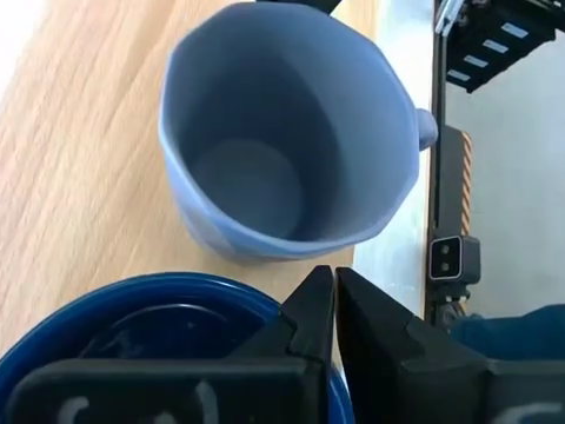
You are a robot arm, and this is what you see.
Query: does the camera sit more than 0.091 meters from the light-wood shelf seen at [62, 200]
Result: Yes
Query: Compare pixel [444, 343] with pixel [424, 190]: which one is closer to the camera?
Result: Pixel [444, 343]
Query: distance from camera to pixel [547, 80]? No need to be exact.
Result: Approximately 2.05 meters
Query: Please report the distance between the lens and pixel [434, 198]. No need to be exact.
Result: Approximately 0.45 meters
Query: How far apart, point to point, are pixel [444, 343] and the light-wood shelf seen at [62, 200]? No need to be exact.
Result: Approximately 0.19 meters
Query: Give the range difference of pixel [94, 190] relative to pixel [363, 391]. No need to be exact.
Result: Approximately 0.12 meters
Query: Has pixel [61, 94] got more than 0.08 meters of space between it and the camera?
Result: Yes
